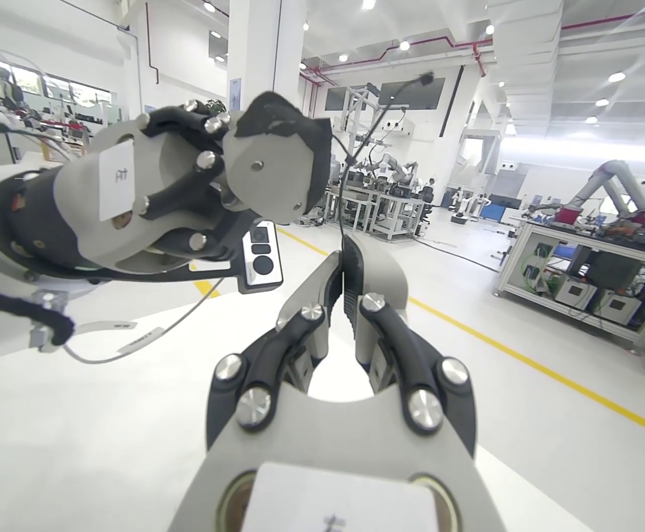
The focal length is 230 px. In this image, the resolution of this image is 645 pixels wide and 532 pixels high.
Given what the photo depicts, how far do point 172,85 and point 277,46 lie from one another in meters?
2.874

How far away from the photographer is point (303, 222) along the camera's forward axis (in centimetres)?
392.2

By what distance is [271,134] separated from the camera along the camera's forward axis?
3.31 inches

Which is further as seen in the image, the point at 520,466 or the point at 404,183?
the point at 404,183

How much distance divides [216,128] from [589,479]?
192.8 cm

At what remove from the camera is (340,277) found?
11.3 centimetres

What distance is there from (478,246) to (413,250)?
1.984 m

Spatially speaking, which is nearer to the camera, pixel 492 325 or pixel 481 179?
pixel 492 325

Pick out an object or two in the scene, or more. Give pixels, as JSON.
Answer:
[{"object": "zip tie", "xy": [341, 201]}]

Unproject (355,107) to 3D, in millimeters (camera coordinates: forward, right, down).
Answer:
(3705, 596, -2810)

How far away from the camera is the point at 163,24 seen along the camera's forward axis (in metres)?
4.588

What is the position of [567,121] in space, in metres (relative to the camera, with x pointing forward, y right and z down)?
(4.583, 5.829, -3.444)

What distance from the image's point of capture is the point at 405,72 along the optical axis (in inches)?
219.75

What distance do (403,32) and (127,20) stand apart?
5.530 metres

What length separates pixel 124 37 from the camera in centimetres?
439.9

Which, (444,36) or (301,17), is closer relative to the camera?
(301,17)

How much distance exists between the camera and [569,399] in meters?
1.416

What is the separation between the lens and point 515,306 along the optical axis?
2.469m
